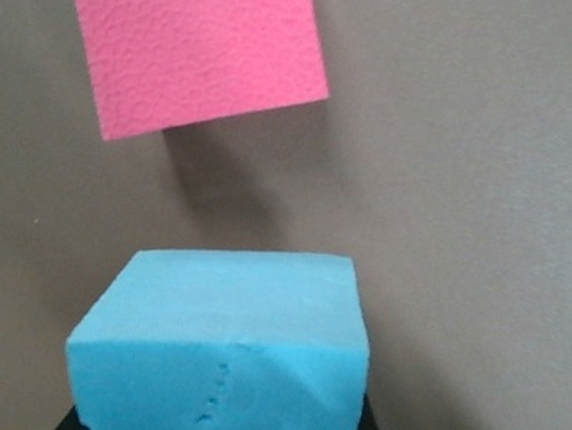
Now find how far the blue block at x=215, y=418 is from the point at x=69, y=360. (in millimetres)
Approx. 31 mm
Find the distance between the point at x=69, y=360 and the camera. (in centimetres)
Approx. 12.0 cm
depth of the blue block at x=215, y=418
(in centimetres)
Approx. 12.2 cm
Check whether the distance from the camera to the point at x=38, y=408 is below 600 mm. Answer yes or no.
Yes
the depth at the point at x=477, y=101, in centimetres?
Approx. 20.5 cm
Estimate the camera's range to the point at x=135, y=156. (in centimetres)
Approx. 21.6 cm
